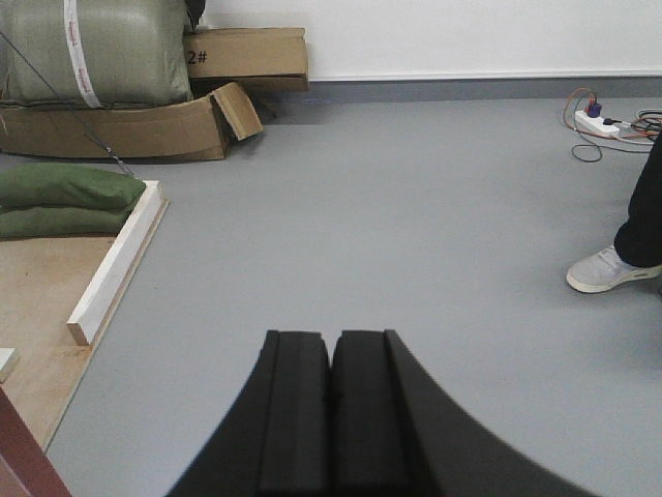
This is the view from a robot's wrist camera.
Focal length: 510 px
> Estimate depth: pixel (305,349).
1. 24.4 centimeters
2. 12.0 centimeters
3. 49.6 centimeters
2. 12.0 centimeters
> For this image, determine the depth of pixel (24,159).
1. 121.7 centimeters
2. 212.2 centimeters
2. 212.2 centimeters
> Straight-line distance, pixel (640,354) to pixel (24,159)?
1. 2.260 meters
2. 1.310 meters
1. 2.260 meters
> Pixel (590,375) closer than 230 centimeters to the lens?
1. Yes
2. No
1. Yes
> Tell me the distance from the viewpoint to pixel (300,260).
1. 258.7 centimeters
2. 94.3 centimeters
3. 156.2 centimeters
3. 156.2 centimeters
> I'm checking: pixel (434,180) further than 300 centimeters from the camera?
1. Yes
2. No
2. No
